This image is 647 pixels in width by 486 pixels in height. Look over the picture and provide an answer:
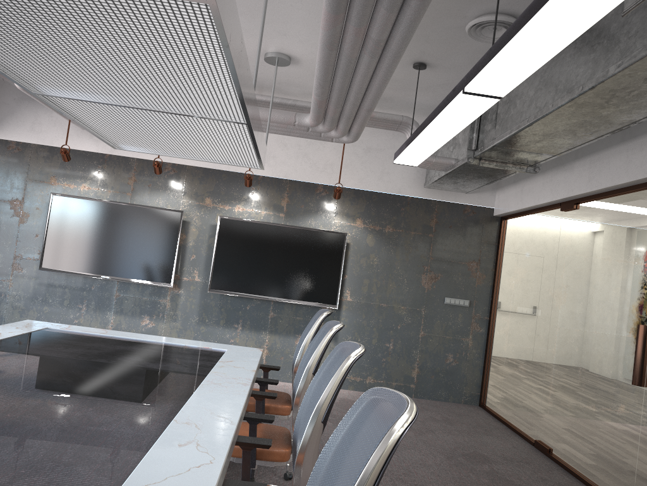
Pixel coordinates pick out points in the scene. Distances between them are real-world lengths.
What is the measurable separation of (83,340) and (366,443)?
3.21 meters

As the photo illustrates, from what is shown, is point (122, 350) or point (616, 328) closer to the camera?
point (122, 350)

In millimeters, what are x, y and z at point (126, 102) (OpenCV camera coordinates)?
(-1214, -863, 3455)

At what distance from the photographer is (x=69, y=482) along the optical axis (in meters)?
1.62

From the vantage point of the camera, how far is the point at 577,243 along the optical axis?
5.26 meters

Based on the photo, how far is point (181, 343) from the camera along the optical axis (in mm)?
4301

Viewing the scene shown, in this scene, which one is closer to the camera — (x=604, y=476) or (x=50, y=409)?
(x=50, y=409)

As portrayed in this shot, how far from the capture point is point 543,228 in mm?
6023

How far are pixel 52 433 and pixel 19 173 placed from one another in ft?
19.3

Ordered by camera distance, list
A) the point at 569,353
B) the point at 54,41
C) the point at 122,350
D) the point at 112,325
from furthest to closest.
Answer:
the point at 112,325, the point at 569,353, the point at 122,350, the point at 54,41

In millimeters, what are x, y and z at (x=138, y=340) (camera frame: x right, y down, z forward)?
(-1398, 734, 4238)

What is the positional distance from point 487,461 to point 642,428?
1.34 metres

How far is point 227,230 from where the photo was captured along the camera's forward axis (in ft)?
22.8

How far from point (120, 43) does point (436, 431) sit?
184 inches

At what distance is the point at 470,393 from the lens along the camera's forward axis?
7149 mm

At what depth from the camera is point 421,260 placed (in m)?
7.18

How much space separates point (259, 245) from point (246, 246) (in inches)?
6.5

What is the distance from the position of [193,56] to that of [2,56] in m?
1.12

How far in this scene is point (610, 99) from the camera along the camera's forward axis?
3316 mm

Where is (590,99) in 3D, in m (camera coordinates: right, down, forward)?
(1.60, -0.86, 3.35)

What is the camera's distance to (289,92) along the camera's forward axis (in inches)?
245

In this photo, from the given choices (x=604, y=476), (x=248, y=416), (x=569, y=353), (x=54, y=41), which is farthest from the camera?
(x=569, y=353)

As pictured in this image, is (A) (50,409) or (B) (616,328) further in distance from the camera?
(B) (616,328)
